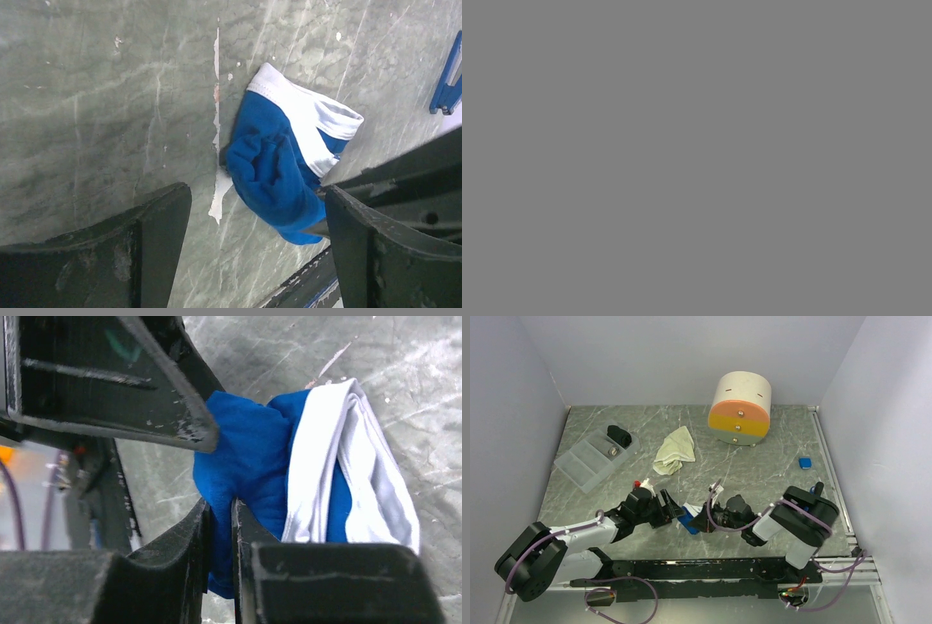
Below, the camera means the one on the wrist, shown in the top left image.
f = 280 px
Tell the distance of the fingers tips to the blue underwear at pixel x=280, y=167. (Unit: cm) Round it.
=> 2 centimetres
